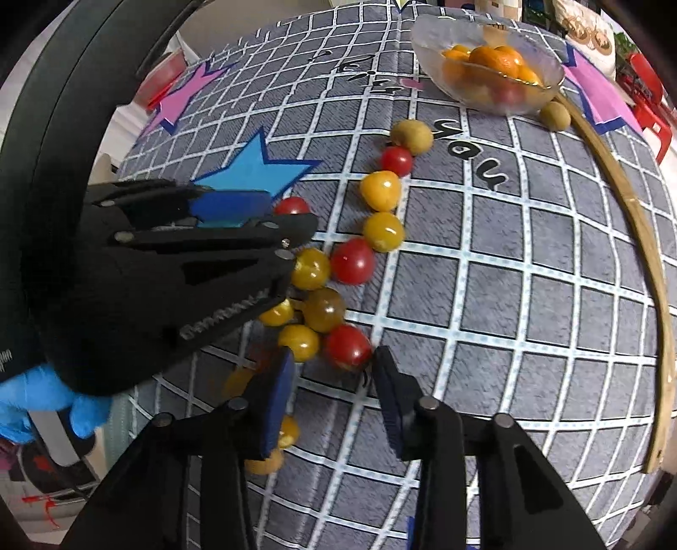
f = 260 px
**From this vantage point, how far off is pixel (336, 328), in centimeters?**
12.2 centimeters.

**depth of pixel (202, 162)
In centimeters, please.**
20.5 centimeters.

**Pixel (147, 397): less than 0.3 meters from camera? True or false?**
true

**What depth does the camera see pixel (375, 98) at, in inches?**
It's 6.4 inches away.

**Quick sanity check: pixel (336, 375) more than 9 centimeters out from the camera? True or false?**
true

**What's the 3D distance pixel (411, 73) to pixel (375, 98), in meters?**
Best guess: 0.052 meters.

